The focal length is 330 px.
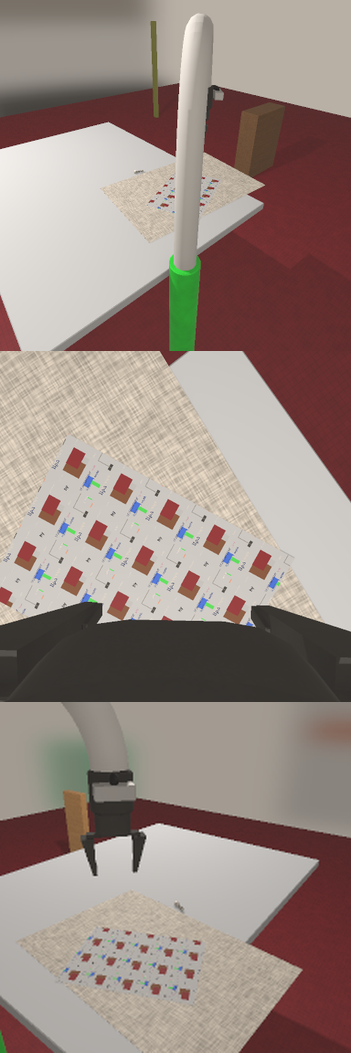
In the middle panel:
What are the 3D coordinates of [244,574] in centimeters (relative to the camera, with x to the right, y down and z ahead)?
(8.0, 5.7, 39.0)

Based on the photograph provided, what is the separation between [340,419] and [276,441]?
103.9 centimetres

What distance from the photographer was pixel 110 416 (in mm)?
378

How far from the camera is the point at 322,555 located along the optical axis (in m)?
0.390

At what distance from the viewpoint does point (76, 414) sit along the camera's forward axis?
0.378 meters

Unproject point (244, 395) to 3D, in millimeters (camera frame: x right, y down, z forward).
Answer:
(78, -148, 378)

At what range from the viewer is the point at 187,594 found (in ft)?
1.282

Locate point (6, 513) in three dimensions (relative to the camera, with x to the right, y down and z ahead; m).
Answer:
(-0.195, -0.015, 0.384)

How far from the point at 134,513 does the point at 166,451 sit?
8.0 centimetres

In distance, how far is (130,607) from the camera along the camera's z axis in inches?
15.41

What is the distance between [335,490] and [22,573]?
1.229 ft

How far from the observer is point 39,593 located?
0.390m

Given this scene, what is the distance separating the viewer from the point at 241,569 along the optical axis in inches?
15.32

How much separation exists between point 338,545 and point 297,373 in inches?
41.72

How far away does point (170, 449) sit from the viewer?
381 millimetres

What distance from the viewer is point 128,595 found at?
390 millimetres
